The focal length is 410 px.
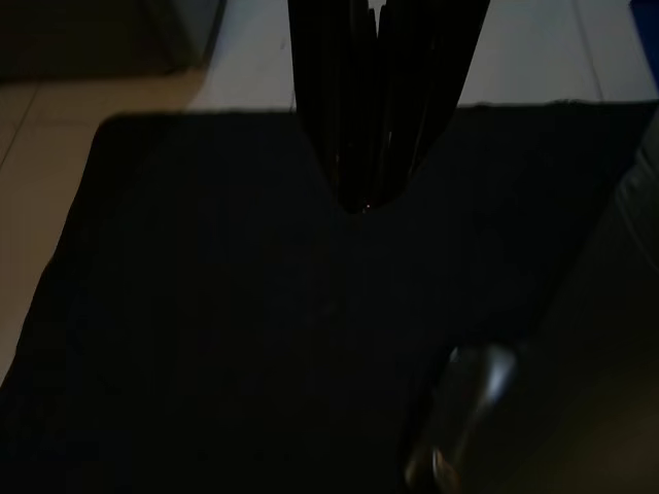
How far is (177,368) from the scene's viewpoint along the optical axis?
0.33 meters

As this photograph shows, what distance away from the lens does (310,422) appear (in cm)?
31.1

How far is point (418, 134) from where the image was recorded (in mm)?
82

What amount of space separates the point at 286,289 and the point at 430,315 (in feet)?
0.41

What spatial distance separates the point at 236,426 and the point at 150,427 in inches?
2.71

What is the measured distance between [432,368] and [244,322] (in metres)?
0.16

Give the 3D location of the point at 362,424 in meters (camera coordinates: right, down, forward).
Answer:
(0.025, 0.130, 0.311)

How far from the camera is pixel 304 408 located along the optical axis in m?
0.32

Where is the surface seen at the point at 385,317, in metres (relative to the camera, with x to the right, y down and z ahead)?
(0.046, 0.053, 0.340)

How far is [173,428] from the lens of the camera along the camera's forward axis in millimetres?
317

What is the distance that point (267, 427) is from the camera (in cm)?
31.2

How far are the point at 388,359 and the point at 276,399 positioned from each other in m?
0.09

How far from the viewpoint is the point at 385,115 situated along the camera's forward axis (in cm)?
7.8

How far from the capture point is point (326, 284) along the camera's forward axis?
1.164ft

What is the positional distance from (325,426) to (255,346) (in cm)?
8.5

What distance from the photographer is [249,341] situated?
1.112 feet

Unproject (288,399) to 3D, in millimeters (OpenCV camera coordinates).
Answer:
(-32, 114, 318)
